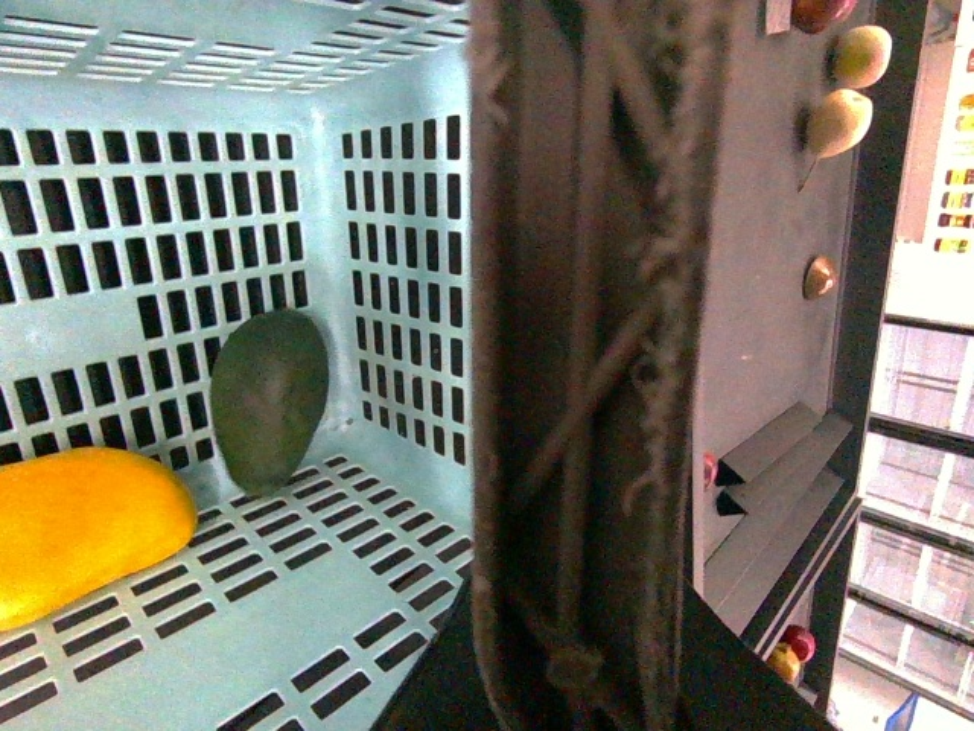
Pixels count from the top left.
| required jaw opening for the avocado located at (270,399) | 5.6 cm |
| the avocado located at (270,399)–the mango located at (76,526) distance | 9.7 cm |
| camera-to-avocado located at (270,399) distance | 30.7 cm |
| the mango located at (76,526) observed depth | 24.8 cm |
